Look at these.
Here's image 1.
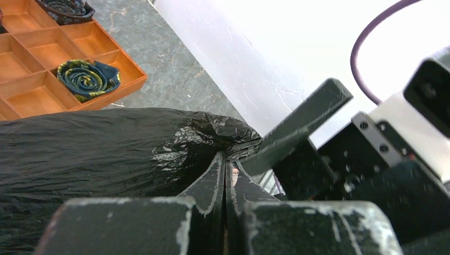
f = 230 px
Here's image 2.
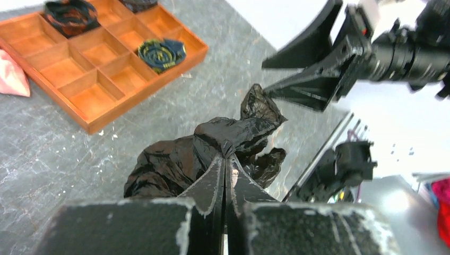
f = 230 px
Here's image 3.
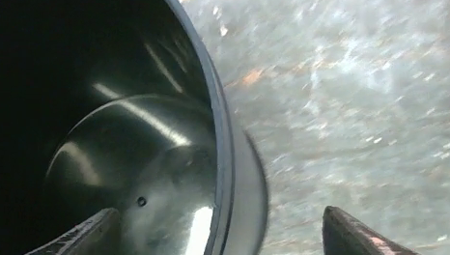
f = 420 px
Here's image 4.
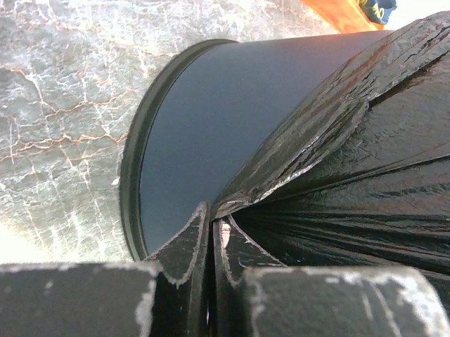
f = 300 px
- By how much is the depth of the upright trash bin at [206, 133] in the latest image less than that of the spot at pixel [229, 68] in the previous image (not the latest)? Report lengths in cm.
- 25.7 cm
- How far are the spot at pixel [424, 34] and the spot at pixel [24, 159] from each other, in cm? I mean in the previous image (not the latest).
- 37.3 cm
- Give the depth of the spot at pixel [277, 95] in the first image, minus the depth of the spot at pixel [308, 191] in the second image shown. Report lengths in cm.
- 19.4 cm
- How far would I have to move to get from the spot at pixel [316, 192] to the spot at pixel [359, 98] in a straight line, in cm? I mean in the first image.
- 53.9 cm
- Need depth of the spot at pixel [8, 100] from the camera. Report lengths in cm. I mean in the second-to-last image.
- 29.4 cm
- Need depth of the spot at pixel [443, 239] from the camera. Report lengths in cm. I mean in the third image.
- 35.9 cm
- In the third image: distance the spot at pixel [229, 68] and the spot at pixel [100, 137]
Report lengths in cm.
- 14.2 cm
